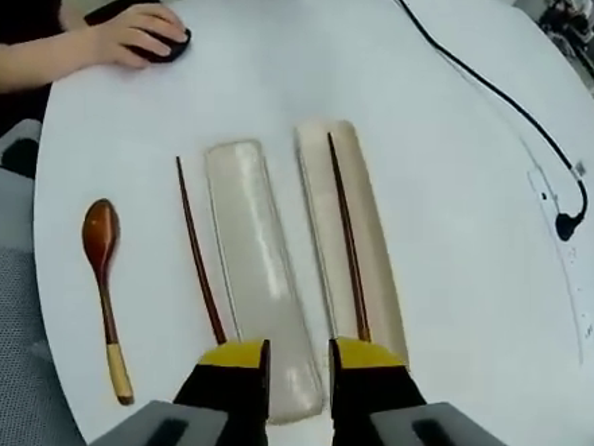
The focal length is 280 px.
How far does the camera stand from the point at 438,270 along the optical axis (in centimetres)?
23.0

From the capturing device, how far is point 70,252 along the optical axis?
0.677 feet

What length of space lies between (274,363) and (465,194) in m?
0.24

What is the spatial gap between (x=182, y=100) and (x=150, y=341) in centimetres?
23.5

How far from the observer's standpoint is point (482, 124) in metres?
0.29

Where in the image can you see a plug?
[566,225]

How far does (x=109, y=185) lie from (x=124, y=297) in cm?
10.8

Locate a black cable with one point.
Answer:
(495,86)

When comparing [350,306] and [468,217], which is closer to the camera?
[350,306]

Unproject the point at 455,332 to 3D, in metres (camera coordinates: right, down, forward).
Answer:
(0.142, 0.099, 0.214)

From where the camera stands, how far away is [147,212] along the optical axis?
0.23m

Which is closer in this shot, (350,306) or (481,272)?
(350,306)

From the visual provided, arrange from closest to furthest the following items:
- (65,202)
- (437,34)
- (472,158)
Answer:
(65,202) < (472,158) < (437,34)

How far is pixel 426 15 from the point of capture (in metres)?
0.36

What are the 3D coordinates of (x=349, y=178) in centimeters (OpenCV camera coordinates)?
(4.4, -3.7, 23.3)

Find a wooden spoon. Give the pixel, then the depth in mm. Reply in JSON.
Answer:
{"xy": [104, 289], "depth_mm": 197}

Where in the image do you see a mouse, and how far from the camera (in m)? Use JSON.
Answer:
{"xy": [175, 47], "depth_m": 0.265}

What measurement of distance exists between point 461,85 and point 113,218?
1.423 feet

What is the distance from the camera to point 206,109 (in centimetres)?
26.0

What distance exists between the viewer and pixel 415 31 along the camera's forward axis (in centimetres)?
33.4

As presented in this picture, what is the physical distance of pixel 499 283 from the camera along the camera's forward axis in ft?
0.76
